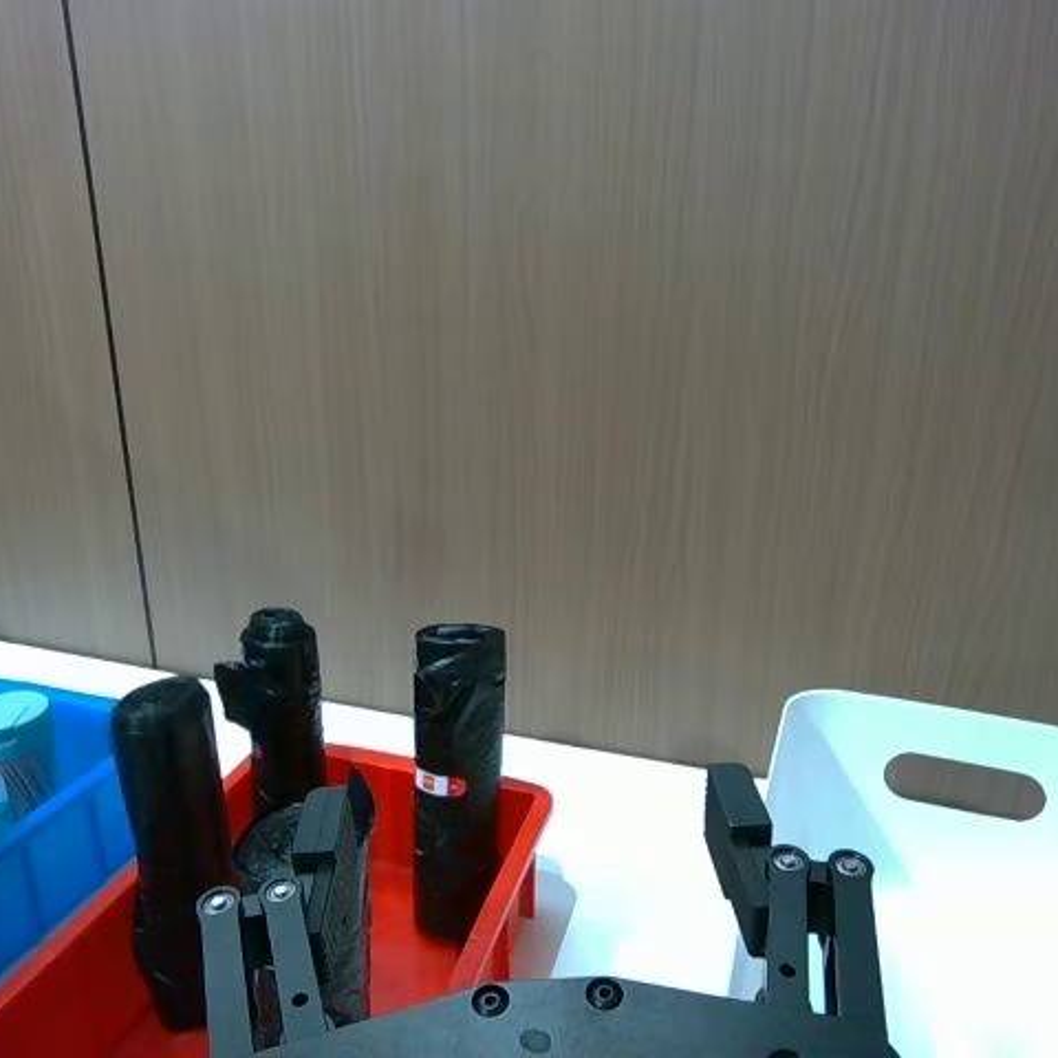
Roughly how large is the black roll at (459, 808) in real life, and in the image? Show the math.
Physical size ≈ 16.4 cm
Edge pixels: (459, 624), (459, 940)
Apparent size = 940 − 624 = 316 px
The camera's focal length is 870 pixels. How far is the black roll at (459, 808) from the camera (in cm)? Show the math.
Distance = focal length × physical size / apparent size = 870 × 16.4 / 316 = 45.2 cm
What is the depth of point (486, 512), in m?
0.614
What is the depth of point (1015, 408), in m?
0.494
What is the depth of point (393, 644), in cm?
67.0
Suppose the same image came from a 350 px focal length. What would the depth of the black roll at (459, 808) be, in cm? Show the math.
Distance = focal length × physical size / apparent size = 350 × 16.4 / 316 = 18.2 cm
